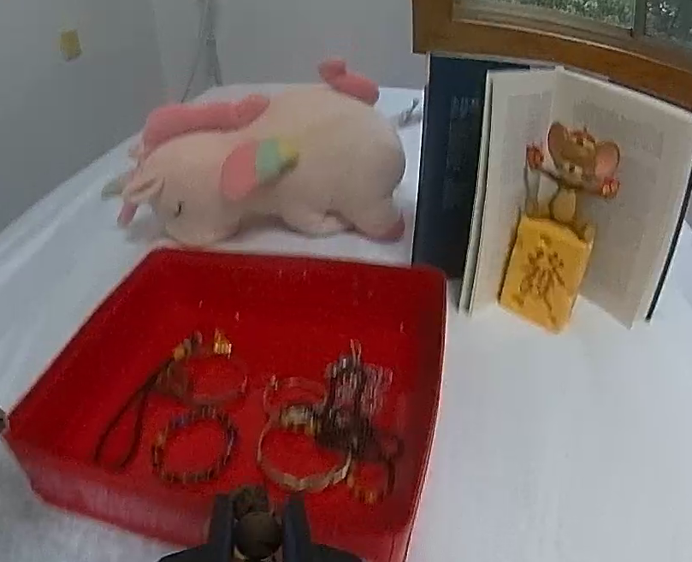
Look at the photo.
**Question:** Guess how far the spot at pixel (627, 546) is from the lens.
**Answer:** Its depth is about 267 mm.

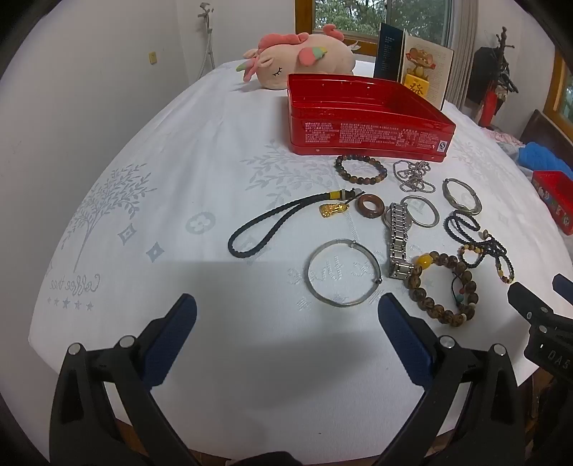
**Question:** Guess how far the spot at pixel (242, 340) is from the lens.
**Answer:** Its depth is about 147 mm.

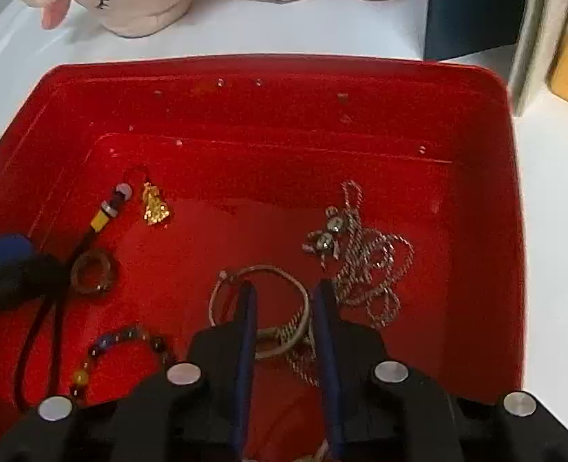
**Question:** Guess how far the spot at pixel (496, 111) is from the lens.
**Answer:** Its depth is about 146 mm.

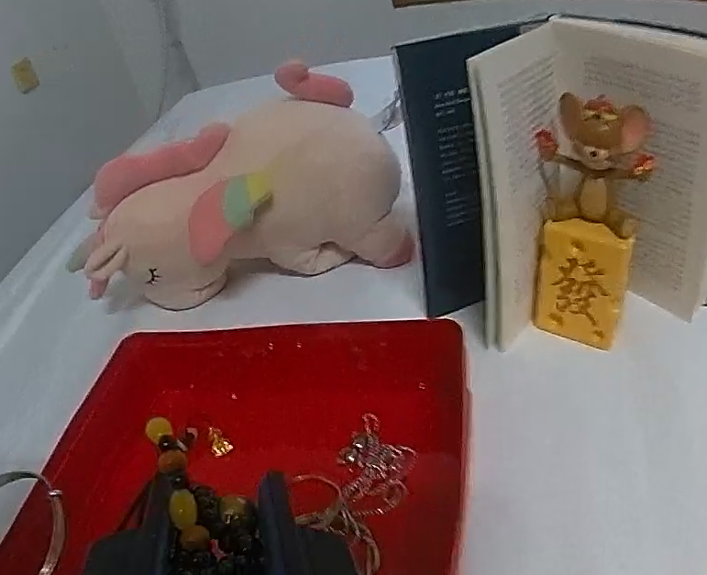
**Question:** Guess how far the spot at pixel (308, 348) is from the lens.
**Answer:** Its depth is about 380 mm.

